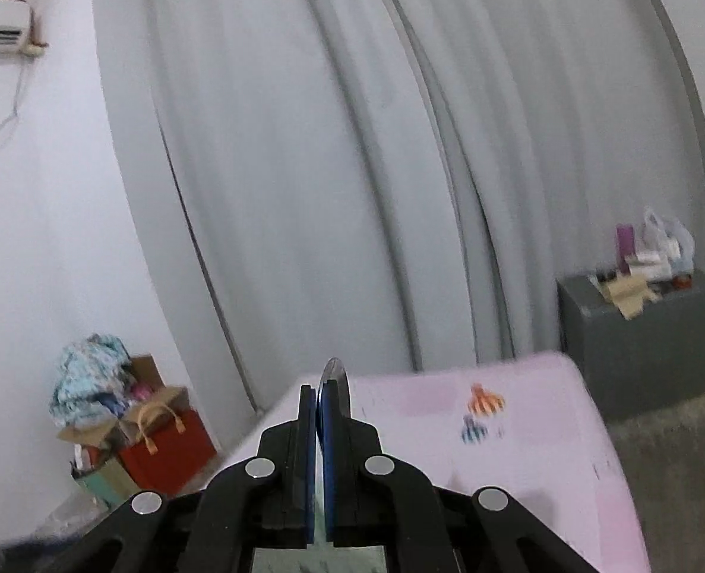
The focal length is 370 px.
If you measured from the camera, would the spot at (179, 358) or the spot at (585, 214) be closer? Answer in a sentence.
=> The nearer to the camera, of the spot at (179, 358) and the spot at (585, 214), is the spot at (585, 214).
If you measured from the camera, would the spot at (144, 422) or the spot at (82, 242) be closer? Answer in a sentence.
=> The nearer to the camera, of the spot at (144, 422) and the spot at (82, 242), is the spot at (144, 422).
If you measured from the camera, would the spot at (173, 277) or the spot at (551, 235) be closer? Answer in a sentence.
=> The nearer to the camera, of the spot at (173, 277) and the spot at (551, 235), is the spot at (551, 235).
Depth reading at the spot at (616, 264) in centimeters? Answer in a sentence.
=> The depth at the spot at (616, 264) is 103.8 centimeters.
Estimate the true distance between the spot at (585, 214) and the spot at (551, 235). (in centimeters) Answer in a sentence.
=> The spot at (551, 235) lies at a distance from the spot at (585, 214) of about 16.1 centimeters.
Distance, the spot at (179, 358) to the spot at (173, 277) in centimeters? Answer in a sentence.
=> The distance of the spot at (179, 358) from the spot at (173, 277) is about 31.4 centimeters.
